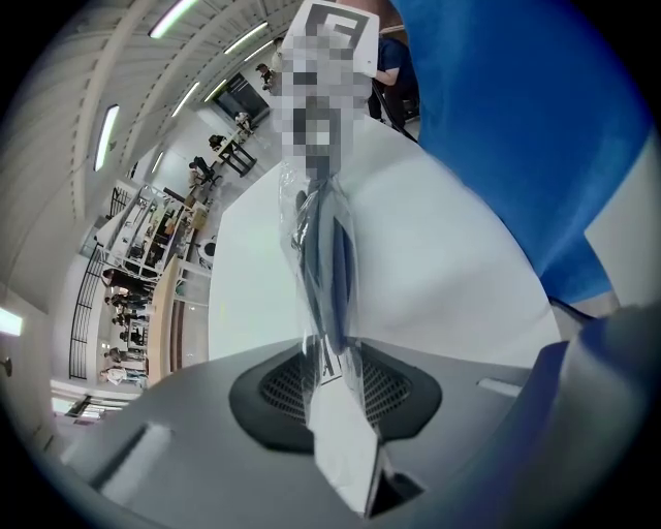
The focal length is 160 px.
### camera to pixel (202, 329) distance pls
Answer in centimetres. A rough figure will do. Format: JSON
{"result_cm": 179}

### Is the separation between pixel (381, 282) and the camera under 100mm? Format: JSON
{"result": false}

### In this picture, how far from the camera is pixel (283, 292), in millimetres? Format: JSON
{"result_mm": 244}

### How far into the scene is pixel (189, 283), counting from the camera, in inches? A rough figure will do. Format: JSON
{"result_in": 98}

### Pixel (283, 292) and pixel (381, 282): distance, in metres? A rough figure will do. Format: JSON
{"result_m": 0.15}

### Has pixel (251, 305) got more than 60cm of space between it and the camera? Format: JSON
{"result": false}

